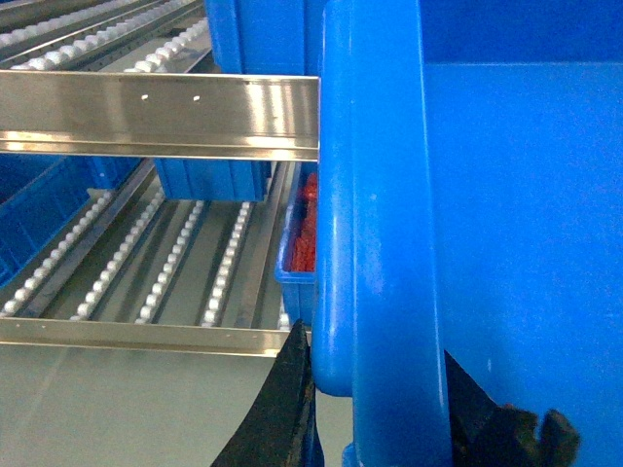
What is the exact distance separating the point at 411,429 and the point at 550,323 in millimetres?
190

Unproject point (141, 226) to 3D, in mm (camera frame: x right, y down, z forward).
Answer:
(-518, -48, 1140)

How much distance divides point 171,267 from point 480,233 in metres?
0.90

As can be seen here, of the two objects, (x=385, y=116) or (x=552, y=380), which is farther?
(x=552, y=380)

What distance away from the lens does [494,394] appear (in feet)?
0.61

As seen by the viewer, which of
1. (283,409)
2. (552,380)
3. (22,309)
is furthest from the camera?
(22,309)

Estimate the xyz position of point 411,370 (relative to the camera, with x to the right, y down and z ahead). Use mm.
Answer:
(15, 21, 65)

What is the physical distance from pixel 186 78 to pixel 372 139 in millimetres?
434

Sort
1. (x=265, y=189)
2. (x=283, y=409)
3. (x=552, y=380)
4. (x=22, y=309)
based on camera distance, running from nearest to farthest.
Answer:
(x=283, y=409) → (x=552, y=380) → (x=22, y=309) → (x=265, y=189)

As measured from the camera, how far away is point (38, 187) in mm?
1065

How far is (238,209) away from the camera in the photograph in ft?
3.86

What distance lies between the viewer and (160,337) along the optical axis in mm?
865

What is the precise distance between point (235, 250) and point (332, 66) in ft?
3.22

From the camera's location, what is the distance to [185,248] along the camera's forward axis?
1052mm

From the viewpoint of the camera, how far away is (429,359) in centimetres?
6.5

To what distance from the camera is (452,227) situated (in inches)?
8.61

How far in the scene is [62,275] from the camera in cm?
97.6

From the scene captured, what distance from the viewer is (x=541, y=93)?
260 millimetres

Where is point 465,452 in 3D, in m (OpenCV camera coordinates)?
(0.022, 0.033, 0.061)

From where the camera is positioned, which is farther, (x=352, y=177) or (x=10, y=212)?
(x=10, y=212)

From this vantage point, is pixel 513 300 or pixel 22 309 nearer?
pixel 513 300

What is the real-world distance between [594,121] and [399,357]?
0.27 metres

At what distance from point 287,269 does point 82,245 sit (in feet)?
2.09
